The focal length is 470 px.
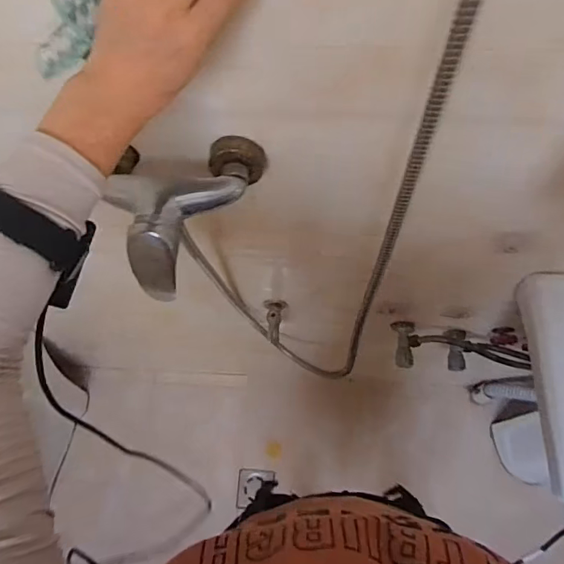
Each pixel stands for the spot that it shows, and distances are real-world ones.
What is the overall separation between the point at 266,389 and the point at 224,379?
133mm

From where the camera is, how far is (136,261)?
481 millimetres

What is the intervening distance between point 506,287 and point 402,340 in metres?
0.230

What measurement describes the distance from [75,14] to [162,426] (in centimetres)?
127.0

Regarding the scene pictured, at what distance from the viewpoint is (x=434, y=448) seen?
138.6cm

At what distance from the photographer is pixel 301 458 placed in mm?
1428

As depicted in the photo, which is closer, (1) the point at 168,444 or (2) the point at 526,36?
(2) the point at 526,36

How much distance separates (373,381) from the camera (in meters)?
1.450

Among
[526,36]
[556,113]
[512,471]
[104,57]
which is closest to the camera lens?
[104,57]

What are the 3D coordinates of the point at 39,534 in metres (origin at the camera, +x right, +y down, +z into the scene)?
(-0.121, 0.126, 0.236)

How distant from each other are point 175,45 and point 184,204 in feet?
0.630

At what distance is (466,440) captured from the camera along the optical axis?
138.2 centimetres

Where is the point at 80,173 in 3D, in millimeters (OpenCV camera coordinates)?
(-129, -70, 304)

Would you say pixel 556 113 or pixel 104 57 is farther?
pixel 556 113

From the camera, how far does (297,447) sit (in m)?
1.437

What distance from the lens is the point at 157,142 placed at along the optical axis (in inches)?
21.98

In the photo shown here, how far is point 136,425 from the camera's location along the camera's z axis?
1392 millimetres

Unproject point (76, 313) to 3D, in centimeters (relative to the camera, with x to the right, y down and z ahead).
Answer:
(-56.5, 8.5, 130.1)

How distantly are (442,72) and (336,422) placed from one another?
4.089ft

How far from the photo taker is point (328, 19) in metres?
0.376

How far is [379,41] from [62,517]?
4.767 feet

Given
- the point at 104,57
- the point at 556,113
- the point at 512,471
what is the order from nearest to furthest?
the point at 104,57 < the point at 556,113 < the point at 512,471

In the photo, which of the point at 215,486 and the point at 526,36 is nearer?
the point at 526,36
